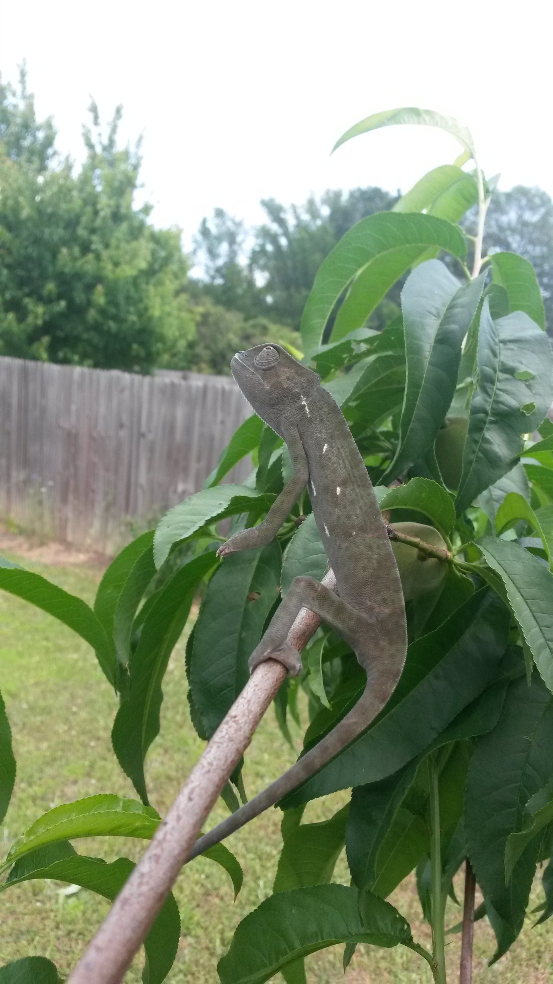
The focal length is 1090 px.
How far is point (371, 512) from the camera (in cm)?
41.0
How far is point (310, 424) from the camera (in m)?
0.45
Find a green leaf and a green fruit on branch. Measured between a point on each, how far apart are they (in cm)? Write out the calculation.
Green leaf: pixel (153, 669), depth ≈ 47.6 cm
Green fruit on branch: pixel (451, 449), depth ≈ 49.5 cm
Difference in the image plane ≈ 16.5 cm
Depth difference = 49.5 - 47.6 = 1.9 cm
Distance = sqrt(difference in the image plane^2 + depth difference^2) = sqrt(16.5^2 + 1.9^2) = 16.6 cm
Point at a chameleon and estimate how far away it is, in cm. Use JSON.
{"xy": [345, 557], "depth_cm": 41.3}
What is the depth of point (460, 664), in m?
0.41
